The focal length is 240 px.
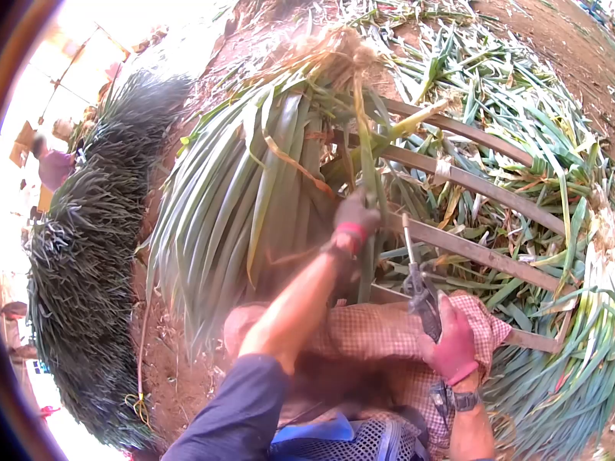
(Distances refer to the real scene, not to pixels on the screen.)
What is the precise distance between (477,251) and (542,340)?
346 millimetres

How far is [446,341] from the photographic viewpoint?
0.277 metres

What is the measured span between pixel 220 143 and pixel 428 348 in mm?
527

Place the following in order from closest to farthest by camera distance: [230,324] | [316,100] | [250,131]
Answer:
[230,324] < [250,131] < [316,100]

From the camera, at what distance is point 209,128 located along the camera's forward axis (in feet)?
1.529

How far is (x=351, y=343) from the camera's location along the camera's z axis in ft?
1.152

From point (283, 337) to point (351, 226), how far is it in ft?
0.697

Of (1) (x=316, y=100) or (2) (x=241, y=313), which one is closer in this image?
(2) (x=241, y=313)

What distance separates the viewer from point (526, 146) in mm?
453

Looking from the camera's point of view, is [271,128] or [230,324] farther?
[271,128]

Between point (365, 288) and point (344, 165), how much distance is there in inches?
10.99

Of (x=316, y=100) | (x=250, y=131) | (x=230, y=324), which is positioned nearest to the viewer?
(x=230, y=324)

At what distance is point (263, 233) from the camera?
1.396 feet

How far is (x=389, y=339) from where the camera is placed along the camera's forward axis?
34.9cm

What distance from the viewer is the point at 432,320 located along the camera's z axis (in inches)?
12.97

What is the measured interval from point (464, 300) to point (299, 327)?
13.60 inches

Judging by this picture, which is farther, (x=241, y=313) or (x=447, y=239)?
(x=447, y=239)

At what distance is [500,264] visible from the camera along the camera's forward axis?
41.3 centimetres

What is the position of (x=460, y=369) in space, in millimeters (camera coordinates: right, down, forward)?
(220, 213, 251)

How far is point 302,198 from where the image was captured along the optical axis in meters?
0.462

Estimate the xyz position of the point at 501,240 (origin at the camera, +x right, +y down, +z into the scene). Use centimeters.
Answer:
(66.8, 3.3, 61.6)

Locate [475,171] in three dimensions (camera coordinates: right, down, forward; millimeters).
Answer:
(594, -220, 671)

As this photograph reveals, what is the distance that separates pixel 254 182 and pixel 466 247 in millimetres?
483
